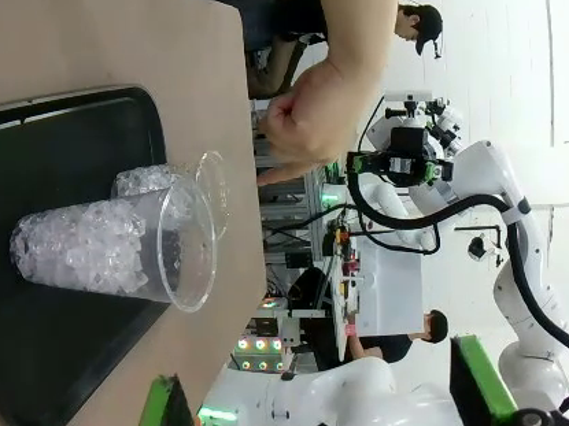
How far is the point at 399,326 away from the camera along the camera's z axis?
258.0 centimetres

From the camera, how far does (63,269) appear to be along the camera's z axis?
0.332m

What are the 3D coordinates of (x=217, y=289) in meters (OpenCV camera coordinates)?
(-0.109, 0.123, 0.786)

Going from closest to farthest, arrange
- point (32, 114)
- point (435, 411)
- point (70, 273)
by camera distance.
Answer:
point (70, 273)
point (32, 114)
point (435, 411)

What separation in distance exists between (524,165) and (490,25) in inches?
40.97

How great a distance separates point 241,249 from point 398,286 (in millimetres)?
1909

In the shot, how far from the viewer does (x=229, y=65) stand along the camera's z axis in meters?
0.849

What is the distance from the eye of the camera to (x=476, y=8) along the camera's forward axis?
3.105 meters

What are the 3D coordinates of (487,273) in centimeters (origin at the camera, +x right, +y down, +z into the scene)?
(156.9, 46.1, 358.4)

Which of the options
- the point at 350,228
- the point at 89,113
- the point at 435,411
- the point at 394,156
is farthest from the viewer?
the point at 350,228

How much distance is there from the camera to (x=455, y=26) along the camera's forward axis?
3190 mm

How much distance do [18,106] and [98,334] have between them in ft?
0.793

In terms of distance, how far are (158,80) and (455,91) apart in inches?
122.98

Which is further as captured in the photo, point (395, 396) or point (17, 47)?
point (395, 396)

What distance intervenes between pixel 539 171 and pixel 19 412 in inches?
142.17

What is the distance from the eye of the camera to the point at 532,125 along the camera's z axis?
3.197 meters

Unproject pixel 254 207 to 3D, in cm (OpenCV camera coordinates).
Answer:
(-6.0, -1.1, 98.2)

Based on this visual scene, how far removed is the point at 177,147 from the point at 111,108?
0.551ft

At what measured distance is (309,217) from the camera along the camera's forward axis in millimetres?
2556

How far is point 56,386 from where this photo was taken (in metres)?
0.398

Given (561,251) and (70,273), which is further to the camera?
(561,251)

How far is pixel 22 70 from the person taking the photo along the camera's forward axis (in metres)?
0.361

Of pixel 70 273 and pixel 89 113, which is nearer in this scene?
pixel 70 273
